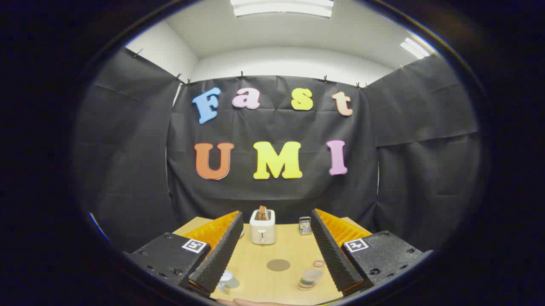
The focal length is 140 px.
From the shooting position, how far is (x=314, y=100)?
1.038 meters

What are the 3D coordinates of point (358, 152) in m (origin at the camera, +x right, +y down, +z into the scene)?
(0.673, -0.052, 1.000)

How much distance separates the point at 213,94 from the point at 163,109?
0.482m

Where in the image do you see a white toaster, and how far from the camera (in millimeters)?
(262, 231), 554 millimeters

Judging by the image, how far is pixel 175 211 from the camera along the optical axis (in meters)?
0.862

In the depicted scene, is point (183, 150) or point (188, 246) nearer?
point (188, 246)

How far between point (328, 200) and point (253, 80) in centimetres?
128.9

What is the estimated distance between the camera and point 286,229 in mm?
708

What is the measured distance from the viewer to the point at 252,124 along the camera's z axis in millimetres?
984

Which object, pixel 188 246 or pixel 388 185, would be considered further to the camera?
pixel 388 185

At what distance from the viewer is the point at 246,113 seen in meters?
0.991

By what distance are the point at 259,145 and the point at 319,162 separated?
1.462 feet

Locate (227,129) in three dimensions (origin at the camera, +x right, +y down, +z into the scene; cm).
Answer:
(-36.2, -24.6, 97.2)

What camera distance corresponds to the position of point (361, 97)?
3.434 feet

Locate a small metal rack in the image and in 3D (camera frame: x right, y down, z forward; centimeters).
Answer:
(305, 225), at (15.9, 42.9, 67.6)

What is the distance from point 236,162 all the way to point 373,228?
140.2cm

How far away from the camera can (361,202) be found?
3.139 feet

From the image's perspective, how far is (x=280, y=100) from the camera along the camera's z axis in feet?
3.347

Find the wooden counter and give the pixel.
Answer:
(255,272)
